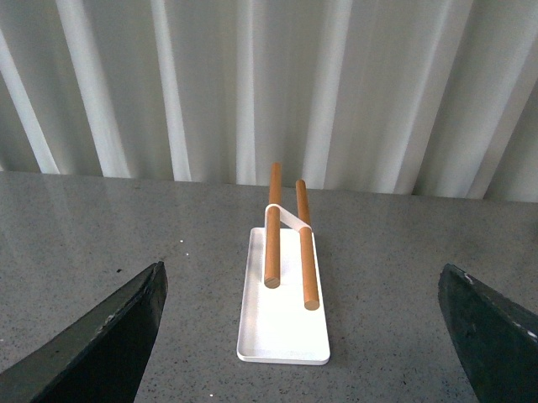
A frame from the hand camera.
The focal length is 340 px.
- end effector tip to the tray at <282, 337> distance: 330 mm.
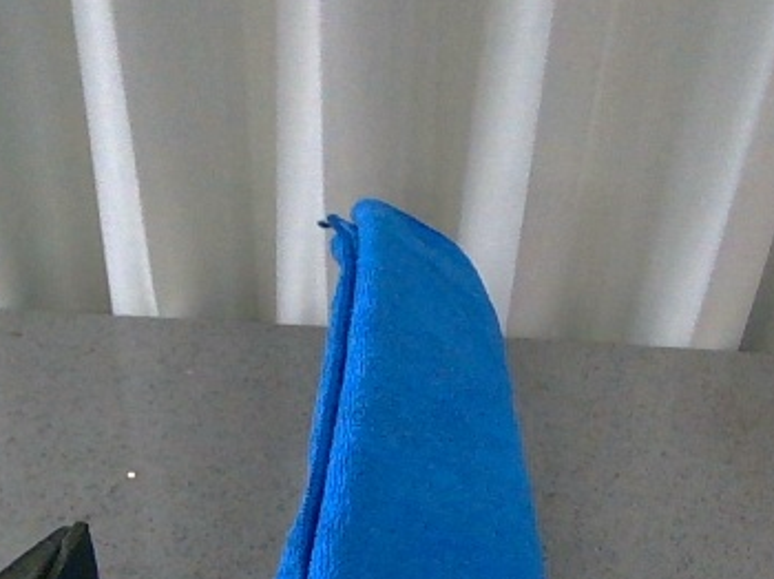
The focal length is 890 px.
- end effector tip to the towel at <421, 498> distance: 226 mm.
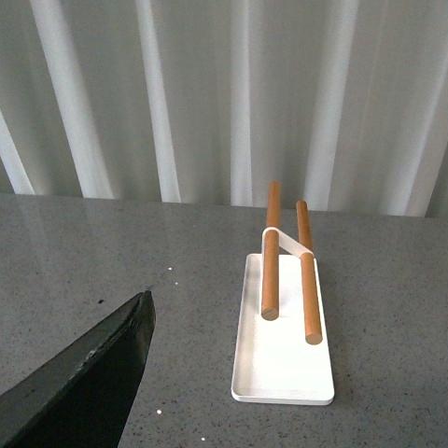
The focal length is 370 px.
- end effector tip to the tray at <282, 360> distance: 344 mm.
